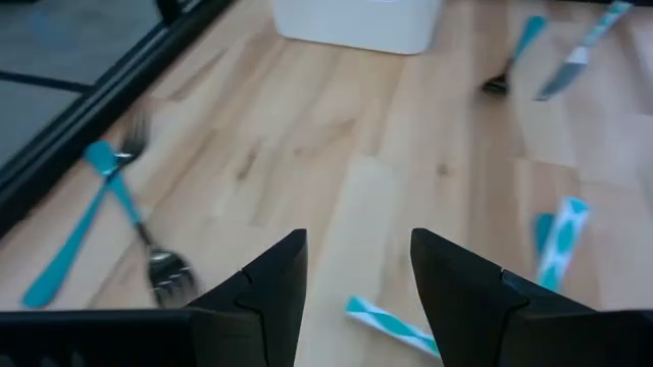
To increase the gap between the teal-and-white handle @ x=590, y=40 and the fork @ x=46, y=285 by moving only the teal-and-white handle @ x=590, y=40, do I sweep it left or right in the image? Right
In a frame centered on the fork @ x=46, y=285 with image x pointing right, is the x coordinate of the teal-and-white handle @ x=590, y=40 positive or negative? Positive
